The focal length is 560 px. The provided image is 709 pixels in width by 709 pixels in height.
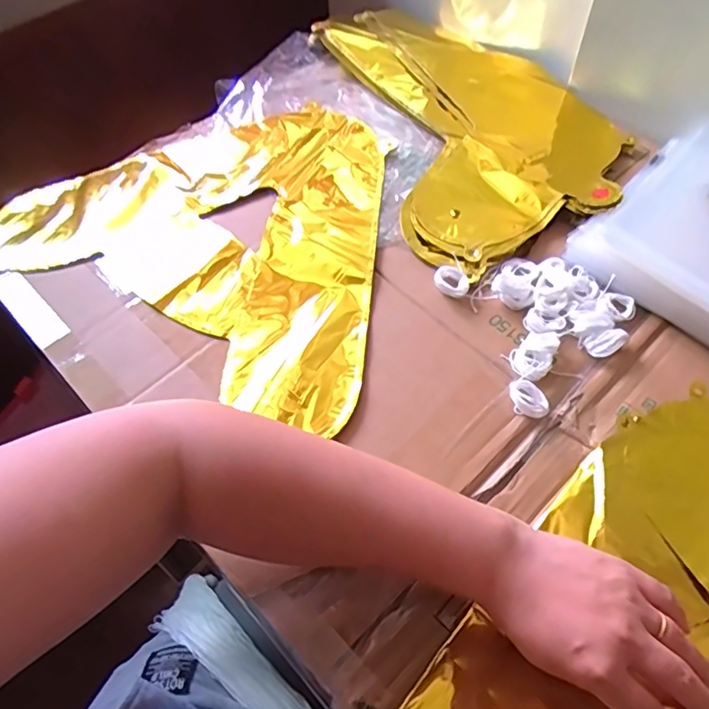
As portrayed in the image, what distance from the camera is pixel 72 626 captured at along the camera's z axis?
25.3cm

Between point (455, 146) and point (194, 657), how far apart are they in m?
0.549

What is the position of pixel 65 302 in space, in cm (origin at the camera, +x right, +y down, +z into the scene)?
(-26.3, -4.6, 52.2)

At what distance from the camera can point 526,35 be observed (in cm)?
71.3

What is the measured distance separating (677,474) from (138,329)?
438 mm

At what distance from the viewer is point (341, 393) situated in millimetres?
425

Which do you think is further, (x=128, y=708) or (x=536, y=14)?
(x=536, y=14)

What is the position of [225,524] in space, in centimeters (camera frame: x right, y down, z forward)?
(-6.8, 9.1, 29.4)

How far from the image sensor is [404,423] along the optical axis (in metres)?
0.416

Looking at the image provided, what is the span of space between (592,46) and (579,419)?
416 millimetres

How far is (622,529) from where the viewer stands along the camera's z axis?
14.31 inches

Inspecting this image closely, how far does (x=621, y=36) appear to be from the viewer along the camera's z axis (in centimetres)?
57.3

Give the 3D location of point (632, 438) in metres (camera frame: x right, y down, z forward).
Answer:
(0.202, 0.062, 0.398)

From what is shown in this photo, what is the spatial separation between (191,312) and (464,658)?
1.134ft

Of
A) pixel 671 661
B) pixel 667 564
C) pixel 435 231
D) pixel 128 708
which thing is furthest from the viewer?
pixel 435 231

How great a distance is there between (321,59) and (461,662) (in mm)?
675

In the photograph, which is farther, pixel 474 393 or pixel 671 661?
pixel 474 393

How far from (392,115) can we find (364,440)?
1.291ft

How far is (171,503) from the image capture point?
10.90 inches

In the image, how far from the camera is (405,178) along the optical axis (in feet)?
1.878

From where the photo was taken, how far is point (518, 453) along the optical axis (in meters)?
0.402

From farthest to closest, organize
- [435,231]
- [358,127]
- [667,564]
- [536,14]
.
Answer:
[536,14] > [358,127] > [435,231] > [667,564]
